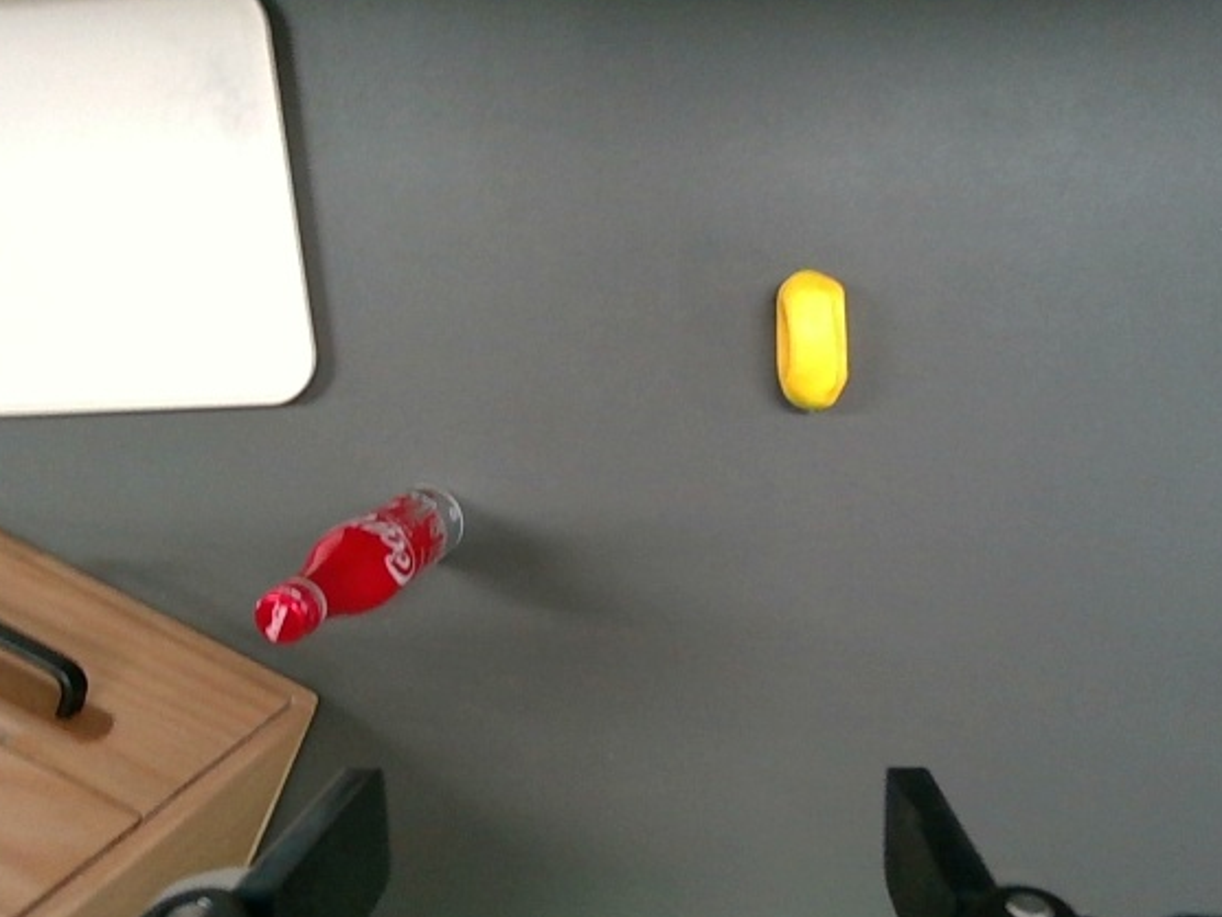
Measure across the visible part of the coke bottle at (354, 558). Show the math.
Actual size ≈ 5.1 cm
Endpoints: (338, 525), (376, 604)
Size in the image = sqrt((376 - 338)^2 + (604 - 525)^2) = 88 px
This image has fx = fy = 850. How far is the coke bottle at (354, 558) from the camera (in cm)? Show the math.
Depth = focal length * actual size / size in the image = 850 * 5.1 / 88 = 49.3 cm
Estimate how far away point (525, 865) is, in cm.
65.0
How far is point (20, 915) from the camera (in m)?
0.394
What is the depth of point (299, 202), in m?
0.548
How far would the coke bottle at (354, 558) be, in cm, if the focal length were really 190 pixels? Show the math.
Depth = focal length * actual size / size in the image = 190 * 5.1 / 88 = 11.0 cm
